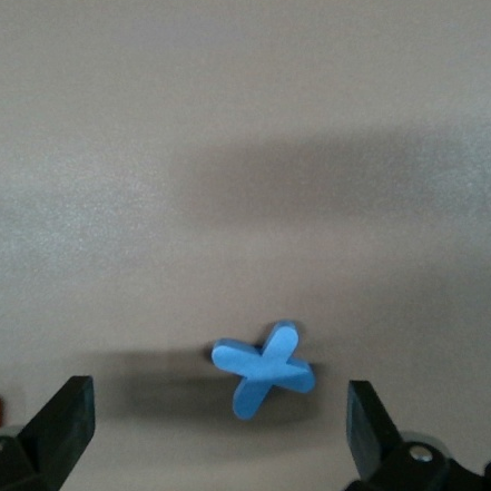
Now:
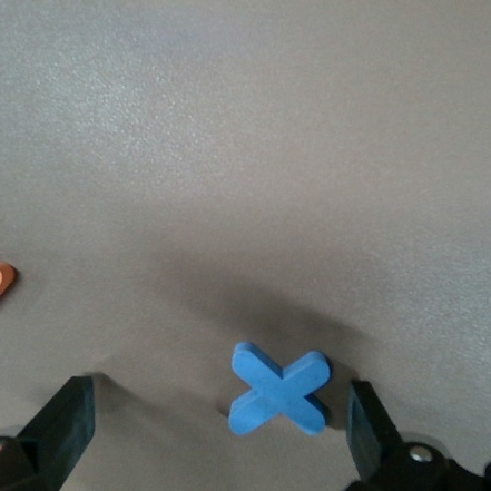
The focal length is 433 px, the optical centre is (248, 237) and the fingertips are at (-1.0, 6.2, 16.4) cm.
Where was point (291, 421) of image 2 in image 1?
[284, 387]
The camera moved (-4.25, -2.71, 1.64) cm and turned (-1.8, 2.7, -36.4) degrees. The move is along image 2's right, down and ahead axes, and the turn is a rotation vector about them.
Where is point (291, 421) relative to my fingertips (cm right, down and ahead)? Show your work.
Match in image 1: (284, 387)
Lens distortion: small
Corrected for the turn = (284, 387) rotated by (1.8, -2.7, 36.4) degrees = (174, 359)
Parallax in x = 174 - 291 = -117 px
Pixels from centre = 174 - 248 = -74 px
Depth = (focal length · move right - pixels from centre · move ahead) / parallax = (433 · (-4.25) - (-74) · 1.64) / (-117) = (-1840.25 - (-121.36)) / (-117) = -1718.89 / (-117) = 14.7 cm
Right of the camera = (x - centre x) · depth / focal length = (291 - 248) · 14.7 / 433 = 1.5 cm
Down from the camera = (y - centre y) · depth / focal length = (421 - 237) · 14.7 / 433 = 6.2 cm
Offset = (right, down, depth) - fingertips = (1.5, 6.2, 14.7) - (-1.0, 6.2, 16.4) = (2.5, 0.0, -1.7) cm
Between the fingers? maybe
